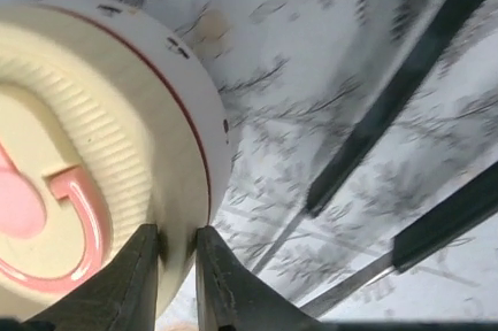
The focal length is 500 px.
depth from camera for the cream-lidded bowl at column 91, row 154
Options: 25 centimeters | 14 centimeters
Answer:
14 centimeters
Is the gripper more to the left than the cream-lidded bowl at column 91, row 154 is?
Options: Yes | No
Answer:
No
